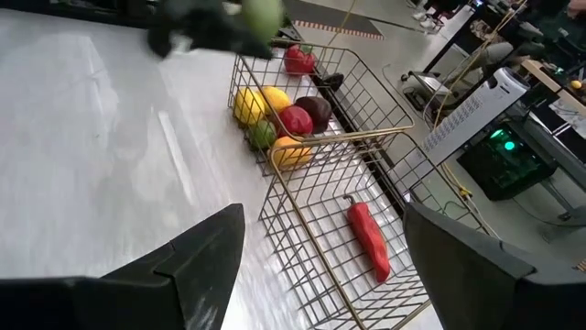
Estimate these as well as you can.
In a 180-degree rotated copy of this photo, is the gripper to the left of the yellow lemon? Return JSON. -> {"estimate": "yes"}
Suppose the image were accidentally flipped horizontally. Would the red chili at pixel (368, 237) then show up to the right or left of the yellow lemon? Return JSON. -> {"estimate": "left"}
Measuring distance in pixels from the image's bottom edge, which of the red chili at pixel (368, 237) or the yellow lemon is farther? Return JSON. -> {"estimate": "the yellow lemon"}
